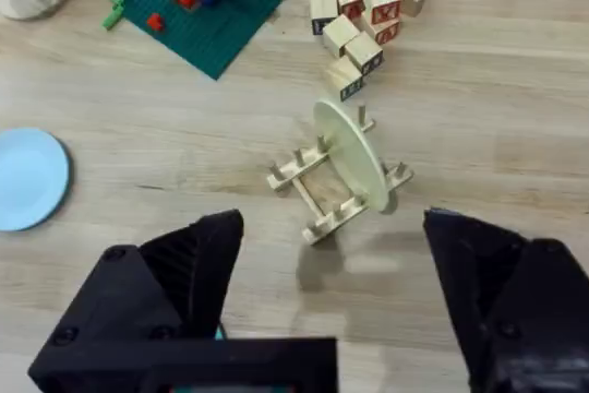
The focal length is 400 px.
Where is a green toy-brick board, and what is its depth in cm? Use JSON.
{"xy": [195, 26], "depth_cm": 46.3}
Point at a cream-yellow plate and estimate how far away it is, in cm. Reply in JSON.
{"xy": [352, 153], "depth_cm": 34.7}
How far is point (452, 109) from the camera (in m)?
0.434
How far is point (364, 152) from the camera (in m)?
0.314
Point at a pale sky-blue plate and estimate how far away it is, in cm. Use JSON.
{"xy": [17, 178], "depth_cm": 43.7}
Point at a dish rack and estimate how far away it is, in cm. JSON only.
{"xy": [328, 202], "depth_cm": 41.9}
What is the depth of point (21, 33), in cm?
47.6
